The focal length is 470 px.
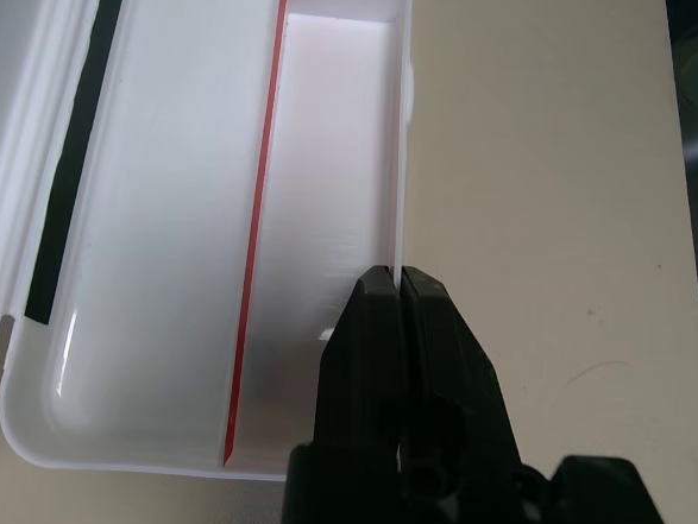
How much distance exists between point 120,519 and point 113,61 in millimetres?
123

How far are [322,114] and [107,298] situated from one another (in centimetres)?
7.6

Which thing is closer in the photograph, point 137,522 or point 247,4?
point 137,522

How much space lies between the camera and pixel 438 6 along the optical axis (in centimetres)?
15.3

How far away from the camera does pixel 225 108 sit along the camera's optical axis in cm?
13.4

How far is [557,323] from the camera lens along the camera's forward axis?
0.12 meters

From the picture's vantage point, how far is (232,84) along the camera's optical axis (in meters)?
0.14

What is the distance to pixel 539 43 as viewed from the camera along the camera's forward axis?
0.482ft

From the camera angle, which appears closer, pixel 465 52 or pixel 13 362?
pixel 13 362

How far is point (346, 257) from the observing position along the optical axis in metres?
0.12

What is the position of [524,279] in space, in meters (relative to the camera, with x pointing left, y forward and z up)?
(-0.048, 0.126, -0.005)

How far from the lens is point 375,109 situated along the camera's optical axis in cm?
13.9

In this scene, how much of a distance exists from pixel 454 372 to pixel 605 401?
0.207 feet

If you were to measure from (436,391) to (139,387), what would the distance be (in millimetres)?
77

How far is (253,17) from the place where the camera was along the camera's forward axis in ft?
0.48

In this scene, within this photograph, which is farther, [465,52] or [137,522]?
[465,52]

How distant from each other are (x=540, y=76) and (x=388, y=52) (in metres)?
0.05

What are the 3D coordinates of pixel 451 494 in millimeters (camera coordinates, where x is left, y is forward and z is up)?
(-13, 59, -29)

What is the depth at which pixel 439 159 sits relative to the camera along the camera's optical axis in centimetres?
13.8

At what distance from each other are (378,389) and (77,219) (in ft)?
0.31

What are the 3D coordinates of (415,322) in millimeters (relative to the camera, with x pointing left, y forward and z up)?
(-13, 90, -12)
